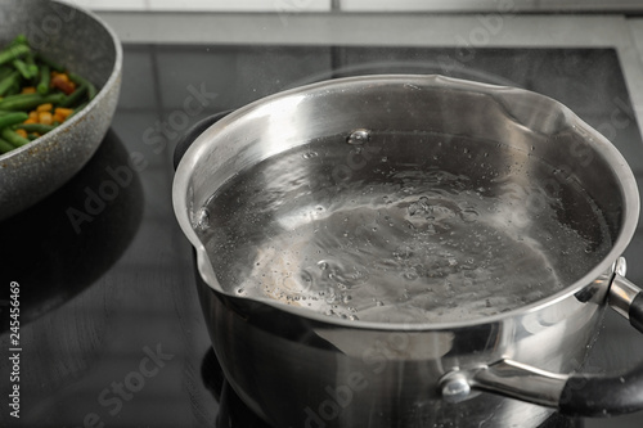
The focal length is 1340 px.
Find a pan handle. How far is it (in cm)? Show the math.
Position in the image: (194, 135)
Endpoints: (172, 158), (232, 111)
Apparent size = √((232 - 172)² + (158 - 111)²) = 76 px
Physical size ≈ 3.8 cm
Depth = focal length × physical size / apparent size = 1340 × 3.8 / 76 = 67.0 cm
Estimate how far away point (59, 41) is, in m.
0.85
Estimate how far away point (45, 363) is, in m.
0.66
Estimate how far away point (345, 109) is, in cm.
69.4
